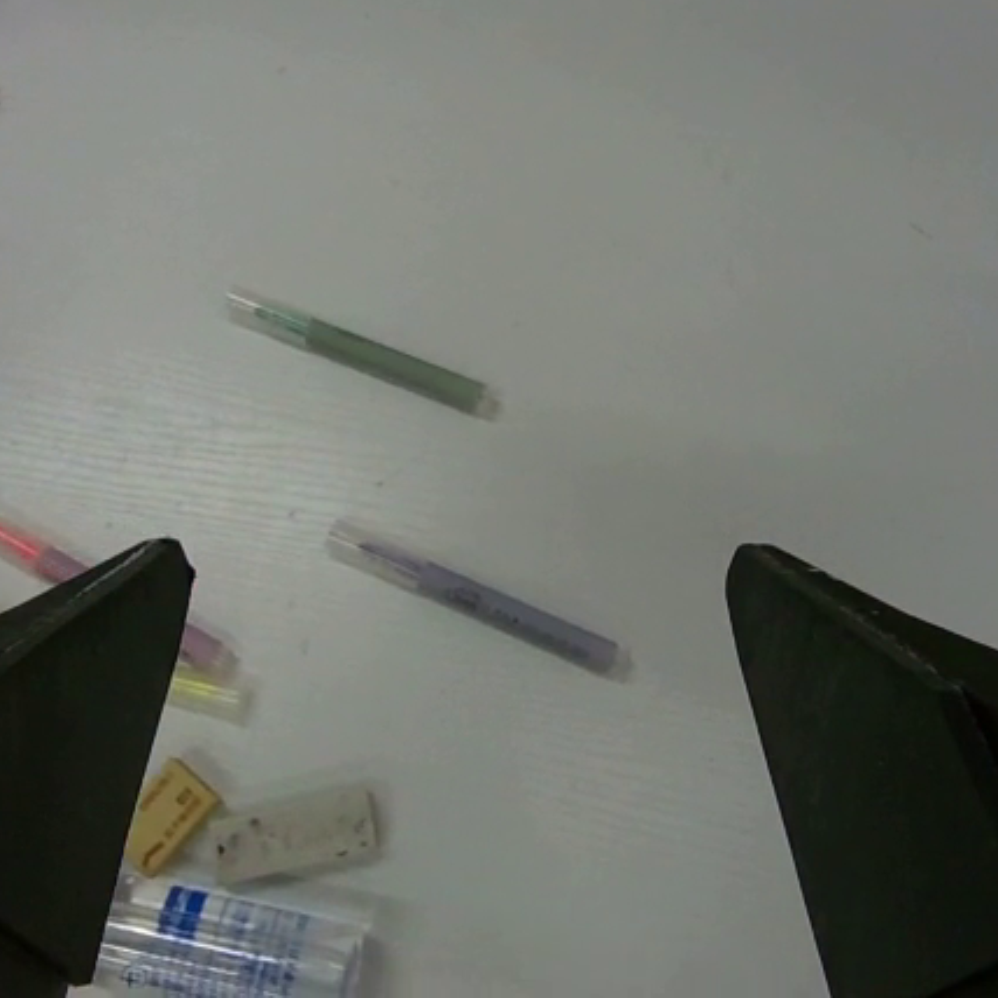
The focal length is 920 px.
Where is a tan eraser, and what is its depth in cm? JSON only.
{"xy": [176, 800], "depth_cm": 30.3}
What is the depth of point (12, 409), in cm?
36.5
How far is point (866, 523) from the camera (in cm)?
35.3
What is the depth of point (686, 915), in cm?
30.2
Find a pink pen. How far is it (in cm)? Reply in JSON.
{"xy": [22, 544], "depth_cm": 34.2}
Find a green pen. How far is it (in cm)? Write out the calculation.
Location: (285, 322)
Opposite edges: (227, 300), (498, 408)
Span in the image = sqrt((498 - 227)^2 + (408 - 300)^2) = 292 px
True span ≈ 12.2 cm
Distance from the camera = focal length * true span / span in the image = 920 * 12.2 / 292 = 38.4 cm
